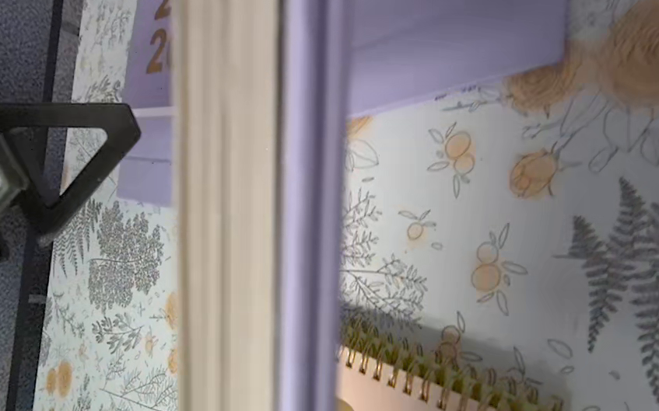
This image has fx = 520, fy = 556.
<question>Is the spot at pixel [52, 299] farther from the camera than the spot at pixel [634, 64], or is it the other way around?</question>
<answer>The spot at pixel [52, 299]</answer>
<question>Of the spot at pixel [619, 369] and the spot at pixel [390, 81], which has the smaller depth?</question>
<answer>The spot at pixel [619, 369]</answer>
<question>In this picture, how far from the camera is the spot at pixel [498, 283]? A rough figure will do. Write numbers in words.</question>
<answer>Ten inches</answer>
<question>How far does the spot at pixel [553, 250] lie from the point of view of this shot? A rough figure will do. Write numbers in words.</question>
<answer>Nine inches</answer>
